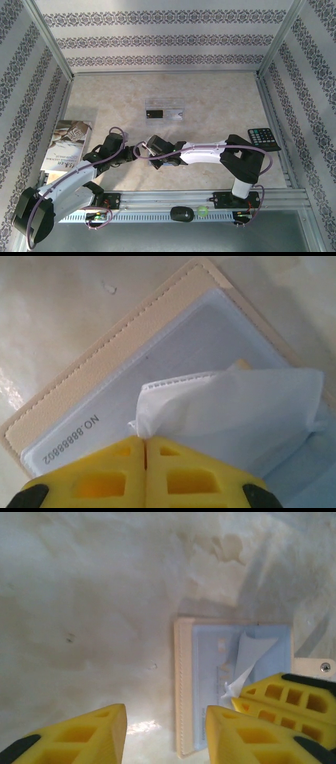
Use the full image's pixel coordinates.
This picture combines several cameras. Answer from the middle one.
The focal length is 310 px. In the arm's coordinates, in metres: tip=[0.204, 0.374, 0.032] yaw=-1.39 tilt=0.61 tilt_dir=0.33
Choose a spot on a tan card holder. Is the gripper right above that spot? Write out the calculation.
Tan card holder: pixel (88, 353)
Going straight down, the gripper lands at: (149, 439)
Error right in the picture ~ -0.024 m
Error up in the picture ~ 0.033 m
Picture right, in the arm's axes = (cos(yaw), sin(yaw)) = (cos(-1.39), sin(-1.39)) = (0.180, -0.984)
Picture up, in the arm's axes = (-sin(yaw), cos(yaw)) = (0.984, 0.180)
Move = error right * picture right + error up * picture up = -0.024 * (0.180, -0.984) + 0.033 * (0.984, 0.180) = (0.028, 0.030) m
Goal = tip + move = (0.204, 0.374) + (0.028, 0.030) = (0.232, 0.404) m
Distance to move = sqrt(0.028**2 + 0.030**2) = 0.041 m
Lined up (within 0.02 m)? 0.041 >= 0.02, so no
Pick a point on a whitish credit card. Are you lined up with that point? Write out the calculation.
Whitish credit card: pixel (97, 410)
Going straight down, the gripper lands at: (149, 439)
Error right in the picture ~ -0.020 m
Error up in the picture ~ 0.011 m
Picture right, in the arm's axes = (cos(yaw), sin(yaw)) = (cos(-1.39), sin(-1.39)) = (0.180, -0.984)
Picture up, in the arm's axes = (-sin(yaw), cos(yaw)) = (0.984, 0.180)
Move = error right * picture right + error up * picture up = -0.020 * (0.180, -0.984) + 0.011 * (0.984, 0.180) = (0.007, 0.022) m
Goal = tip + move = (0.204, 0.374) + (0.007, 0.022) = (0.211, 0.396) m
Distance to move = sqrt(0.007**2 + 0.022**2) = 0.023 m
Lined up (within 0.02 m)? 0.023 >= 0.02, so no
